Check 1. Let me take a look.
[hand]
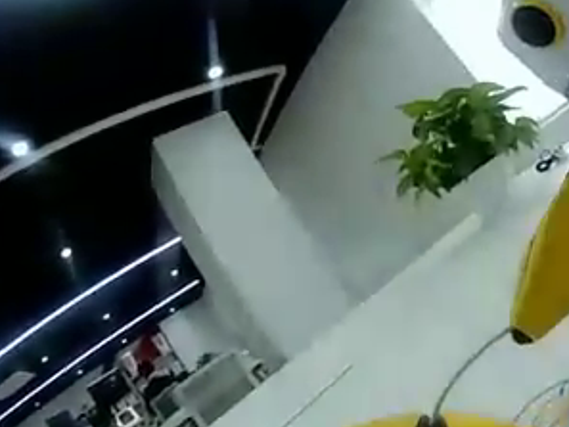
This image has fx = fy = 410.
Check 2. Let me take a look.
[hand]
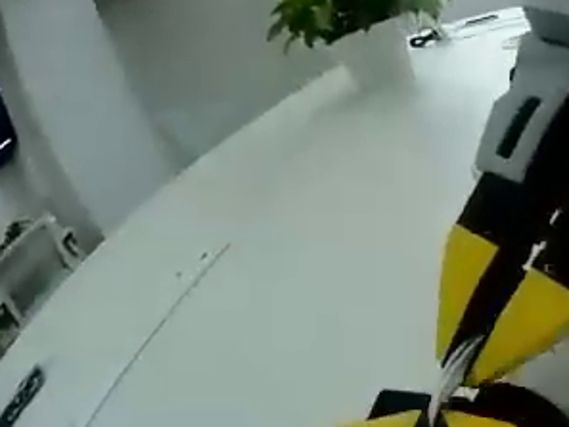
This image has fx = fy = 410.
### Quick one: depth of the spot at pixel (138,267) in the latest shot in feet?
1.8 feet

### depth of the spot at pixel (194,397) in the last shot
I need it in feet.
0.8 feet

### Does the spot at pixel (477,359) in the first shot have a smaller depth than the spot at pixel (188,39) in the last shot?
Yes

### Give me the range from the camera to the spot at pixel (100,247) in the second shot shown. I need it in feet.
2.8 feet

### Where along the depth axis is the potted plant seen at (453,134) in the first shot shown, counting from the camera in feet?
2.7 feet

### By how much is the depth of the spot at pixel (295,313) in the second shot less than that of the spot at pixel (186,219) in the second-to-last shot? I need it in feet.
9.2 feet

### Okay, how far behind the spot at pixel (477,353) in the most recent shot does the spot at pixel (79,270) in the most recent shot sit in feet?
2.3 feet

